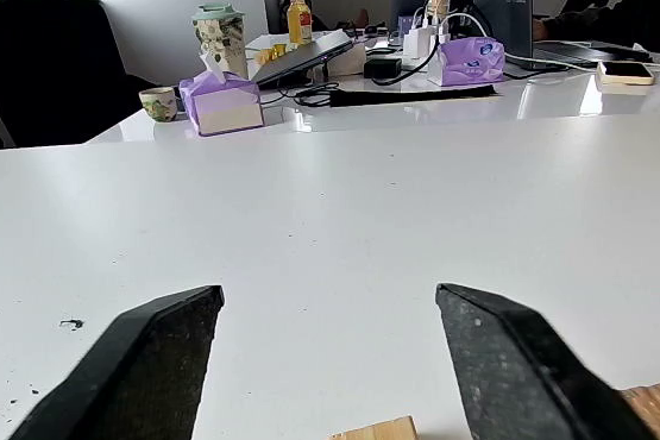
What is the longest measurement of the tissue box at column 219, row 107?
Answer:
Roughly 13 cm at its longest.
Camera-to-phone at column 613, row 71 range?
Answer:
The camera is 69 cm from the phone at column 613, row 71.
